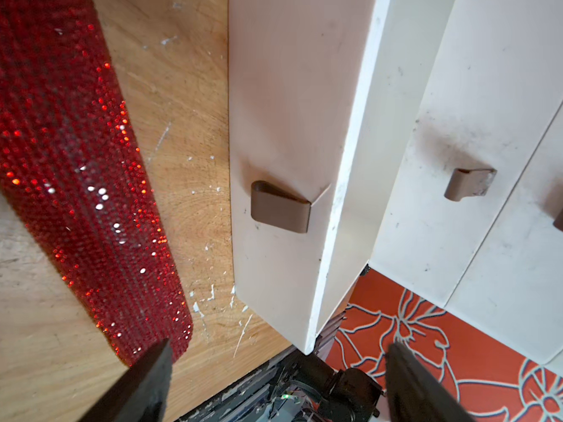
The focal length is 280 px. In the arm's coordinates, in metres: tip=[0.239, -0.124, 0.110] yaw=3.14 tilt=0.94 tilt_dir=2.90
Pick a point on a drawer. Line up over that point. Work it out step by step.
Drawer: at (535, 2)
Going straight down, the gripper lands at: (132, 239)
Gap right in the picture ≈ 0.212 m
Gap up in the picture ≈ 0.080 m
Picture right, in the arm's axes = (cos(yaw), sin(yaw)) = (cos(3.14), sin(3.14)) = (-1.000, 0.002)
Picture up, in the arm's axes = (-sin(yaw), cos(yaw)) = (-0.002, -1.000)
Move = gap right * picture right + gap up * picture up = 0.212 * (-1.000, 0.002) + 0.080 * (-0.002, -1.000) = (-0.212, -0.080) m
Target = tip + move = (0.239, -0.124) + (-0.212, -0.080) = (0.027, -0.204) m
Distance to move = sqrt((-0.212)^2 + (-0.080)^2) = 0.227 m
Already lined up (within 0.02 m)? 0.227 >= 0.02, so no
